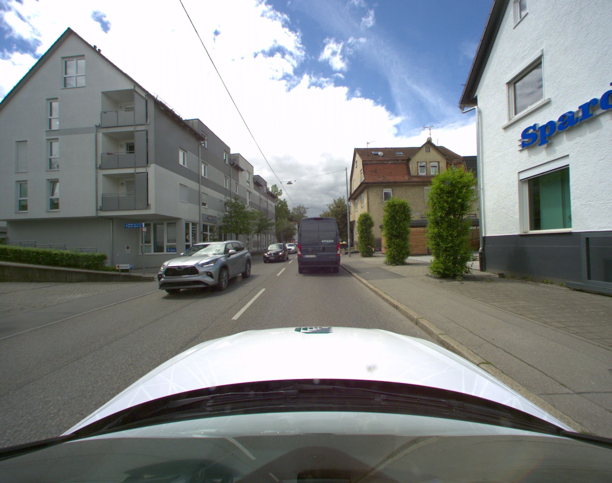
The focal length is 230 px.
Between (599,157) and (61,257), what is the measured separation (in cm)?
2207

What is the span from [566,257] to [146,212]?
66.6 feet

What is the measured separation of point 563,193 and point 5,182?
102ft

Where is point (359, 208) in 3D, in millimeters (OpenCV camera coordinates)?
(6558, -4166, 30351)

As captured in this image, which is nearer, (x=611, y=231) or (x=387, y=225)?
(x=611, y=231)

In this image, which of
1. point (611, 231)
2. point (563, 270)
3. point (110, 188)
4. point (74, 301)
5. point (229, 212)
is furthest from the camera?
point (229, 212)

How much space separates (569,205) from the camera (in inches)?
228

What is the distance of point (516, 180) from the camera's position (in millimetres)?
7413

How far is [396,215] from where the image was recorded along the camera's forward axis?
1231 cm

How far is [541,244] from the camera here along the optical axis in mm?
6615

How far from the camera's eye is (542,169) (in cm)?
660

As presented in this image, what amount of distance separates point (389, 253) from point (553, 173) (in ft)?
23.0

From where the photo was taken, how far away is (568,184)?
583 centimetres

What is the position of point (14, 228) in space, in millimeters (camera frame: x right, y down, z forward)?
(-22858, -906, 17689)

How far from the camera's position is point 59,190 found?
16.2 metres

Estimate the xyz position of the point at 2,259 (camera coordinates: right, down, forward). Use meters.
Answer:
(-17.98, 1.13, 13.37)

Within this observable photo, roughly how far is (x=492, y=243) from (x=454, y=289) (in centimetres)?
375

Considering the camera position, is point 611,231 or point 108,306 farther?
point 108,306

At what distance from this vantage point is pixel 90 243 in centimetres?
1700

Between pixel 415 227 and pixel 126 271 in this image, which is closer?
pixel 126 271

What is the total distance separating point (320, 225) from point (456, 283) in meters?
5.79

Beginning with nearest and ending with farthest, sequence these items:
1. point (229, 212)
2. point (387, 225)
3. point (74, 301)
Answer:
point (74, 301)
point (387, 225)
point (229, 212)

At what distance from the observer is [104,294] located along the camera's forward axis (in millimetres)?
7770
